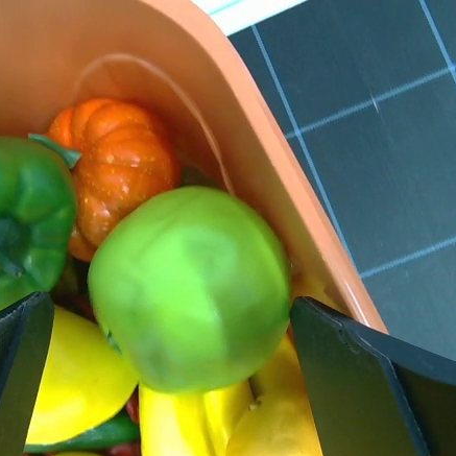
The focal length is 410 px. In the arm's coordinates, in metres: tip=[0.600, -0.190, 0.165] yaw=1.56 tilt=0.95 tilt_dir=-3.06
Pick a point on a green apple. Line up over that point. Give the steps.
Green apple: at (188, 277)
Where the gripper would land: (172, 302)
Gap right in the image ≈ 0.007 m
Gap up in the image ≈ 0.009 m
Image right, in the arm's axes = (cos(yaw), sin(yaw)) = (cos(1.56), sin(1.56)) = (0.011, 1.000)
Image up, in the arm's axes = (-sin(yaw), cos(yaw)) = (-1.000, 0.011)
Move = gap right × image right + gap up × image up = 0.007 × (0.011, 1.000) + 0.009 × (-1.000, 0.011) = (-0.009, 0.007) m
Goal = tip + move = (0.600, -0.190) + (-0.009, 0.007) = (0.591, -0.183) m
Distance to move = √((-0.009)² + 0.007²) = 0.011 m
Lined up before the move (within 0.02 m)? 0.011 < 0.02, so yes
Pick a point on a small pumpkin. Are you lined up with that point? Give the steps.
Small pumpkin: at (128, 164)
Where the gripper would land: (172, 302)
Gap right in the image ≈ -0.023 m
Gap up in the image ≈ 0.059 m
Image right, in the arm's axes = (cos(yaw), sin(yaw)) = (cos(1.56), sin(1.56)) = (0.011, 1.000)
Image up, in the arm's axes = (-sin(yaw), cos(yaw)) = (-1.000, 0.011)
Move = gap right × image right + gap up × image up = -0.023 × (0.011, 1.000) + 0.059 × (-1.000, 0.011) = (-0.059, -0.022) m
Goal = tip + move = (0.600, -0.190) + (-0.059, -0.022) = (0.541, -0.212) m
Distance to move = √((-0.059)² + (-0.022)²) = 0.063 m
Lined up (within 0.02 m)? 0.063 ≥ 0.02, so no
